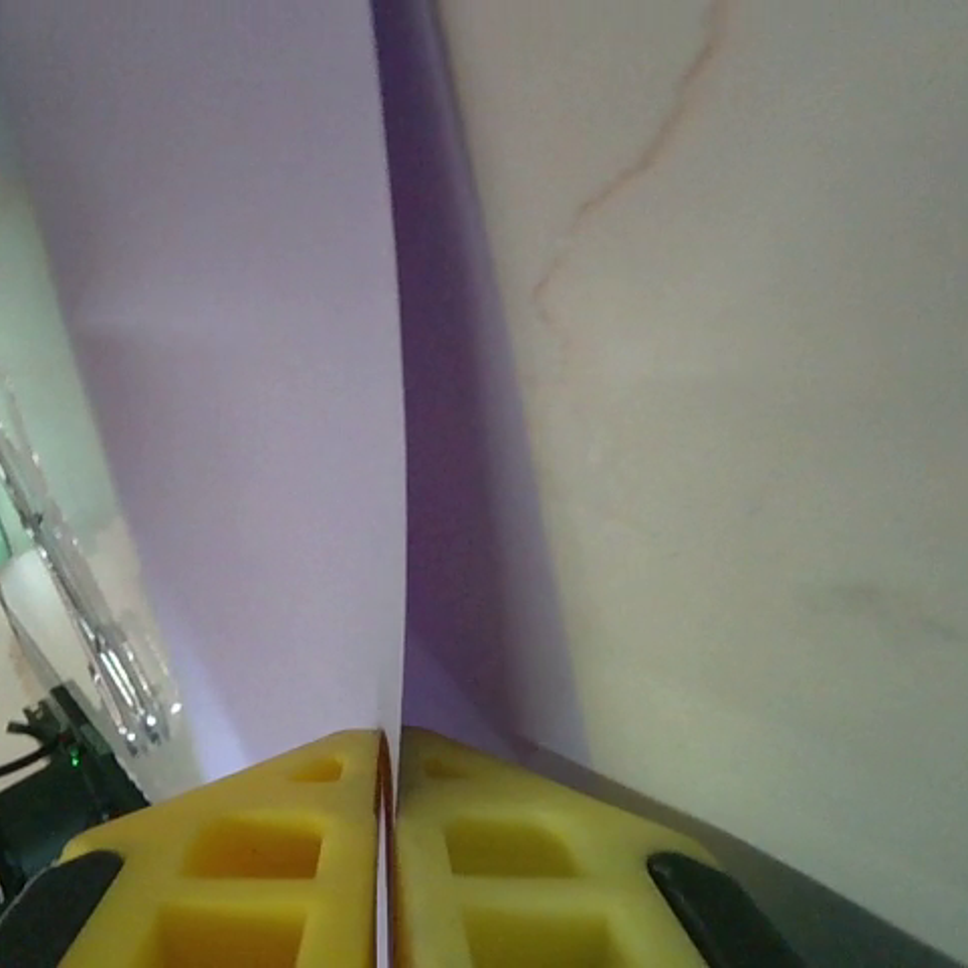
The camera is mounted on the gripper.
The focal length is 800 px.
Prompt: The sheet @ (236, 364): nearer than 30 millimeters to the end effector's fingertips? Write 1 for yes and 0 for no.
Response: 0

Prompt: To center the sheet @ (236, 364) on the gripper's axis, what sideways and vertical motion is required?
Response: 20 millimeters to the left and 39 millimeters up

